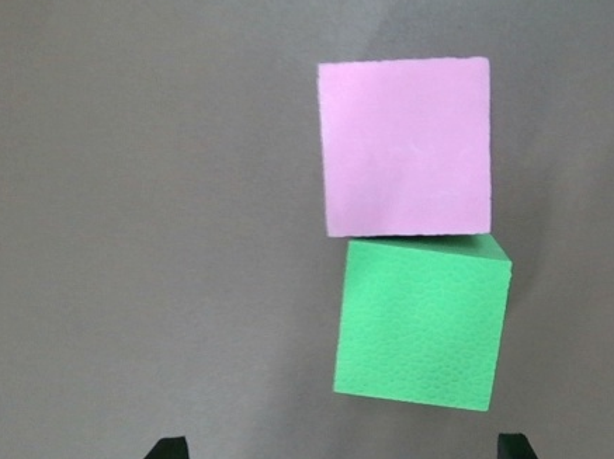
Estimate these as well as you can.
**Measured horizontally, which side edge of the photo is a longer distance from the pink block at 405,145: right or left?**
left

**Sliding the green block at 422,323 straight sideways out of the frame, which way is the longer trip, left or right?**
left

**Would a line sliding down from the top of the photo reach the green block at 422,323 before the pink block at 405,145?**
no

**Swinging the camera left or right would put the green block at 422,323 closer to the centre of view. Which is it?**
right

